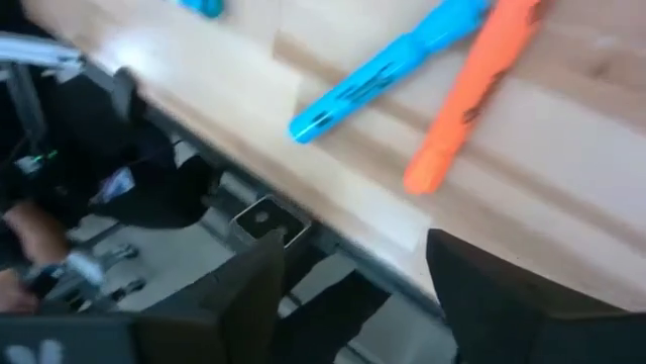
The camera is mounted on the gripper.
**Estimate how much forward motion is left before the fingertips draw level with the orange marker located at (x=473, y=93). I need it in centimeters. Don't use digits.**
Five centimetres.

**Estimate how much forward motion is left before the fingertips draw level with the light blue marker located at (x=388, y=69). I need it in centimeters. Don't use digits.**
Seven centimetres.

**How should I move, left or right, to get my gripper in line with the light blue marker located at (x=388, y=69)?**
Right.

